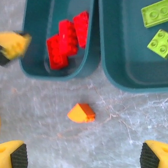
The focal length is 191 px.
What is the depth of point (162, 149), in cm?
7.9
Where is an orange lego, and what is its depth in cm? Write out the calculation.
Pixel: (81, 113)
Endpoints: (67, 113), (94, 113)
Span in the image = 94 - 67 = 27 px
Physical span ≈ 4.8 cm
Depth = focal length × physical span / span in the image = 191 × 4.8 / 27 = 34.0 cm
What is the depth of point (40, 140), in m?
0.414
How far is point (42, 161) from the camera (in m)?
0.406
